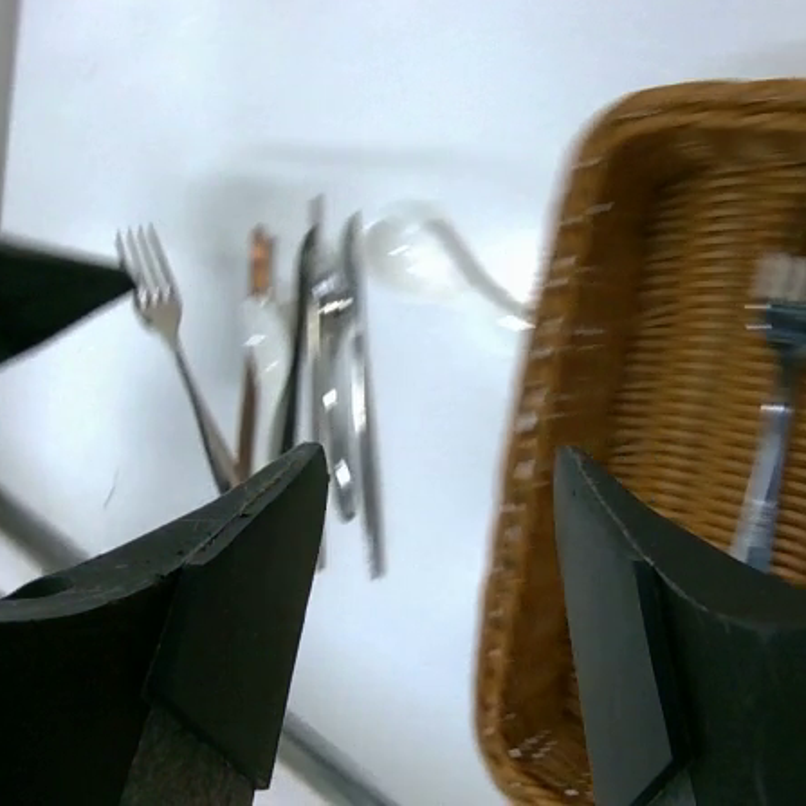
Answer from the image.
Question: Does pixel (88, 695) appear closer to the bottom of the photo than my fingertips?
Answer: yes

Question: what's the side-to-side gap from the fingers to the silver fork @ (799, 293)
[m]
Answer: right by 0.131

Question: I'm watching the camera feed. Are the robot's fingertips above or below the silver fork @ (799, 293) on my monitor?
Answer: below

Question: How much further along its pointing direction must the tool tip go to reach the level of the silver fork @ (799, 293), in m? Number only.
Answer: 0.111

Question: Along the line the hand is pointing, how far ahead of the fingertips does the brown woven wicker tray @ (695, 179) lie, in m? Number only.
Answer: 0.168

